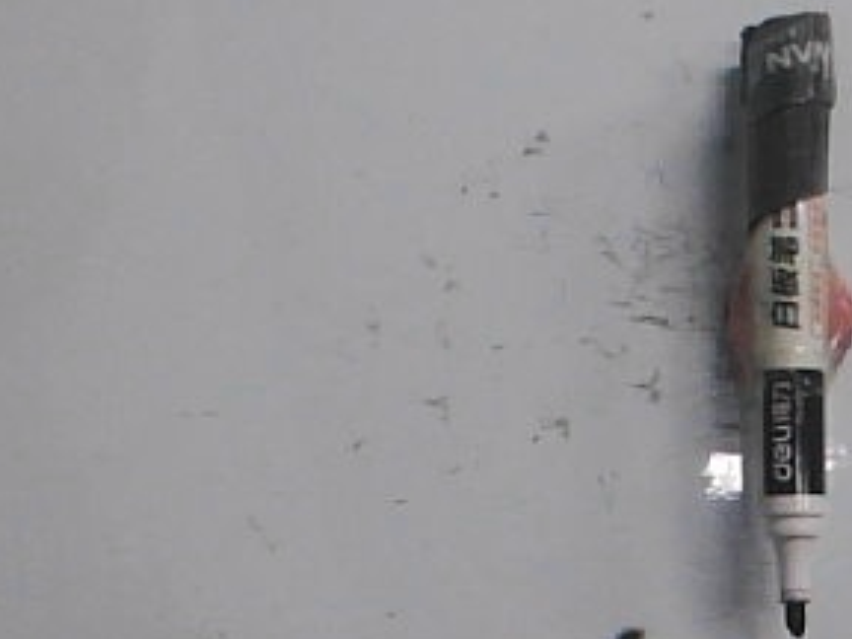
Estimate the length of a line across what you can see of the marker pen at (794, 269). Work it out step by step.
Actual size ≈ 13.1 cm
Opposite edges: (779, 592), (807, 13)
Size in the image = √((807 - 779)² + (592 - 13)²) = 580 px
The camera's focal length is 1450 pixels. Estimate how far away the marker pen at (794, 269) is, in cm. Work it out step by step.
Depth = focal length · actual size / size in the image = 1450 · 13.1 / 580 = 32.8 cm
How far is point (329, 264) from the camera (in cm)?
35.2
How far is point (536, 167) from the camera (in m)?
0.354
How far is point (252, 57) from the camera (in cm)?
35.6
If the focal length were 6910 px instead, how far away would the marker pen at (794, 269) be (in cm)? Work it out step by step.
Depth = focal length · actual size / size in the image = 6910 · 13.1 / 580 = 156.1 cm
